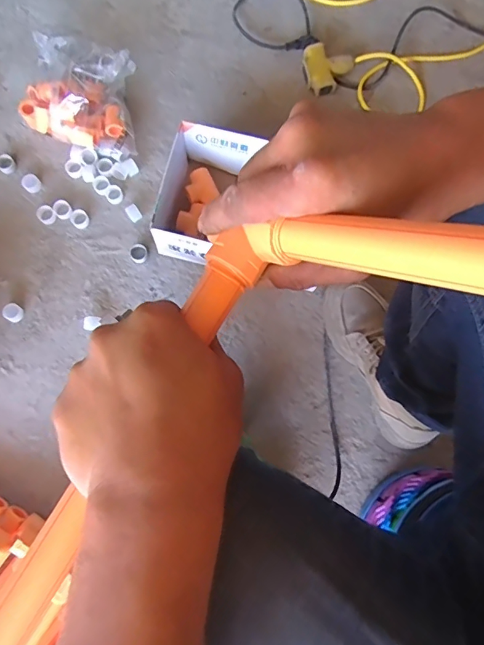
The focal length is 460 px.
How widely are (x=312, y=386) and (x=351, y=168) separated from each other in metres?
0.57

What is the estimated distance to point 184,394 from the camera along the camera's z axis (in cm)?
22.3

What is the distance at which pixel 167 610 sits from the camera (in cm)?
17.4

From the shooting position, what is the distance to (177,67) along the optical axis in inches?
33.65

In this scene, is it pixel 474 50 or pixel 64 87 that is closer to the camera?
pixel 64 87

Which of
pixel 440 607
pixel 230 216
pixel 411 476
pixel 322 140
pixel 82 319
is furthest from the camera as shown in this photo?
pixel 82 319

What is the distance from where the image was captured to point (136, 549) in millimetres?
187

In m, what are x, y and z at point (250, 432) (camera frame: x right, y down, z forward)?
(0.013, 0.176, 0.739)

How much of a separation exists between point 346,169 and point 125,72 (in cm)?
68.1

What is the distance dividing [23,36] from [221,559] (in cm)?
98.9

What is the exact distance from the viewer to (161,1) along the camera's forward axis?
896mm

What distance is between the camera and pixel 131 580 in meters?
0.18

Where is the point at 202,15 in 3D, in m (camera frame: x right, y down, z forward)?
(-0.076, -0.588, 0.887)

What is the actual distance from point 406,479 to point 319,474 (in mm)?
129

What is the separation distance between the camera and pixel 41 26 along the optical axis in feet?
2.86

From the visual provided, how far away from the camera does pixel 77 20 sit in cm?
87.7

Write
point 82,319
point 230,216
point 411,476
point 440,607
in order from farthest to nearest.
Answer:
point 82,319, point 411,476, point 440,607, point 230,216

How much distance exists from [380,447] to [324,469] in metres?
0.10

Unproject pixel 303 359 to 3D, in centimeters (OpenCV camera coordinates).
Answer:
(10.1, 6.1, 76.6)

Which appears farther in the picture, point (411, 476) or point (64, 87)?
point (64, 87)

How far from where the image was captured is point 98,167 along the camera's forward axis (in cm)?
80.6

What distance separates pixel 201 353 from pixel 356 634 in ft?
0.56
